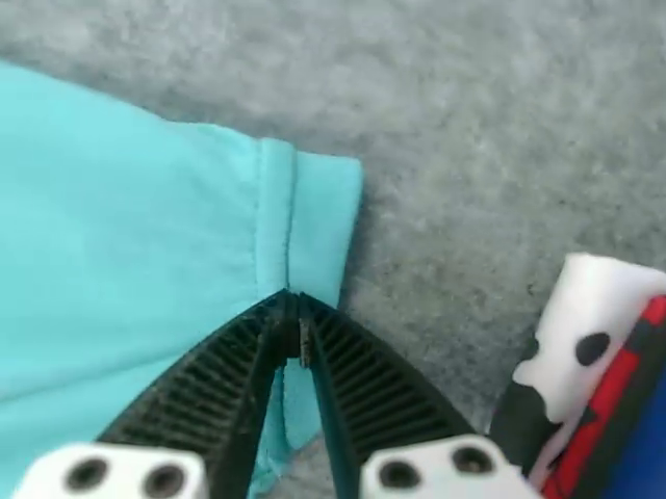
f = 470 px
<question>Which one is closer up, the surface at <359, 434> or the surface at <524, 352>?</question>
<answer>The surface at <359, 434>.</answer>
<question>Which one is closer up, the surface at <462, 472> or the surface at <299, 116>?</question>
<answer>The surface at <462, 472>.</answer>
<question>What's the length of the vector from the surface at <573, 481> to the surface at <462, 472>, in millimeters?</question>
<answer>Around 56 mm.</answer>
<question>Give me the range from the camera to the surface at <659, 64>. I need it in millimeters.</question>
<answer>Around 116 mm.</answer>
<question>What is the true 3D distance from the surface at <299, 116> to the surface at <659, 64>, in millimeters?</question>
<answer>Around 90 mm.</answer>
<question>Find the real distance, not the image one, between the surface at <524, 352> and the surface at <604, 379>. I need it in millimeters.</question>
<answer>Around 20 mm.</answer>
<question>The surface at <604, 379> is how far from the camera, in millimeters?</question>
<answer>Around 118 mm.</answer>
